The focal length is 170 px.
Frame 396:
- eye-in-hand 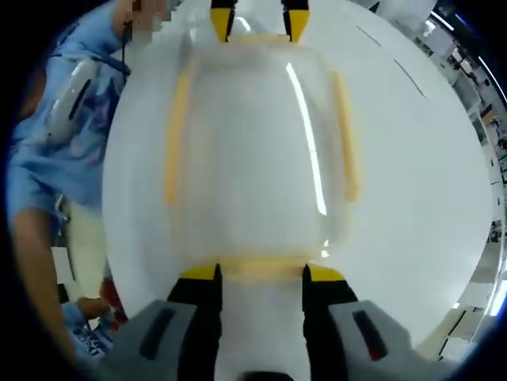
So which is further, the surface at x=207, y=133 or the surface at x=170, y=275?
The surface at x=207, y=133.

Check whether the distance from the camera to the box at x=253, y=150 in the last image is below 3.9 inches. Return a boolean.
False

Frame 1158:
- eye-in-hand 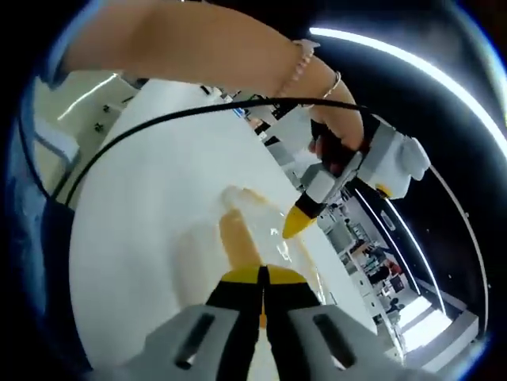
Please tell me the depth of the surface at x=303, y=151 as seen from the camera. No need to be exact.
118 inches.

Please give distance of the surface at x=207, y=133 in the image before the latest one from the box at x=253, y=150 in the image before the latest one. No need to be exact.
2 inches.

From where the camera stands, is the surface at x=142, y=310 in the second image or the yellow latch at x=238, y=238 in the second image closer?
The surface at x=142, y=310 in the second image.

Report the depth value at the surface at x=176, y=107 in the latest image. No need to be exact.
16 inches.

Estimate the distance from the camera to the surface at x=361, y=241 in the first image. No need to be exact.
5 inches.

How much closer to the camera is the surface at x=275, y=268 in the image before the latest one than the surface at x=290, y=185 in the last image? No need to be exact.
42 inches.

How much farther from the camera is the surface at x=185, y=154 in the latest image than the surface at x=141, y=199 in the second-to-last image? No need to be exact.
7 inches.

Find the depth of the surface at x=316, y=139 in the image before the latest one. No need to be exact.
6 inches.

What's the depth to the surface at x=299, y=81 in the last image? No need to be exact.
5 inches.

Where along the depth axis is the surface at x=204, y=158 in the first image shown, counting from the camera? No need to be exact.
5 inches.

